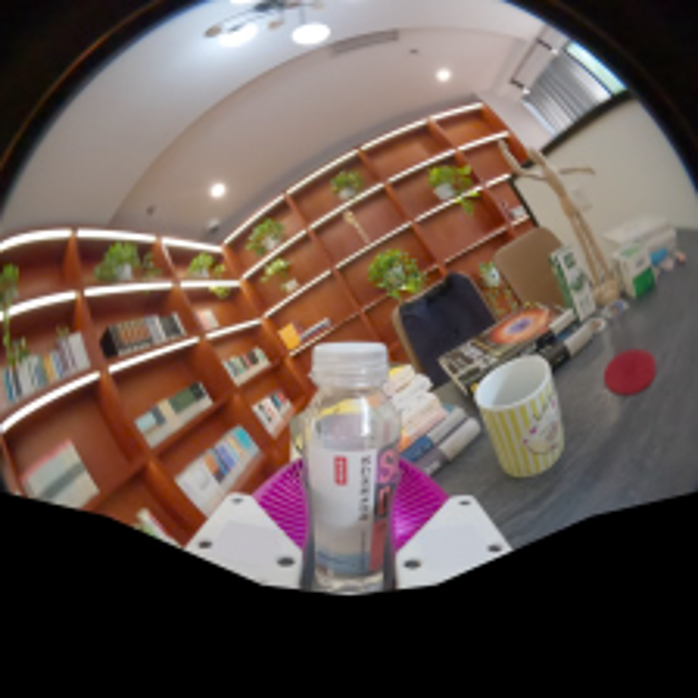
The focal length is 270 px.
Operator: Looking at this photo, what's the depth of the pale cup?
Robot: 7.1 inches.
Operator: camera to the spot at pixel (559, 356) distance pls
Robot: 12.0 inches.
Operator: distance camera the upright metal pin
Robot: This image doesn't seem to have an upright metal pin in it.
